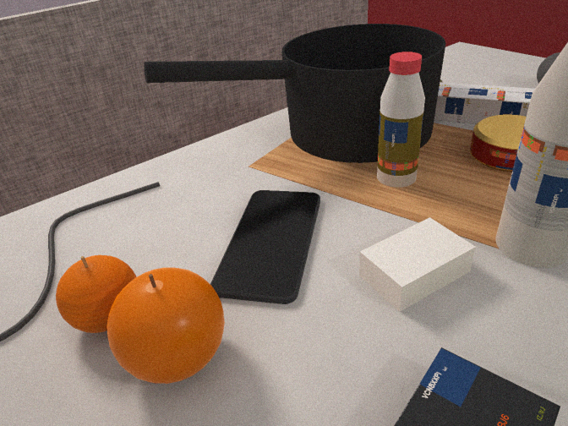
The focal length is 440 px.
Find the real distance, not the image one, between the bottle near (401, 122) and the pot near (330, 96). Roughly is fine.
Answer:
9 cm
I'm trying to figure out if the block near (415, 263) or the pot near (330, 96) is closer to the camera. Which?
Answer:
the block
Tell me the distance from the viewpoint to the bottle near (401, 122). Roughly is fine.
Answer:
45 cm
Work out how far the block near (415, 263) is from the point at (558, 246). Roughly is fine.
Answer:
12 cm
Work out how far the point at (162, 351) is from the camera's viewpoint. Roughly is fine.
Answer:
28 cm
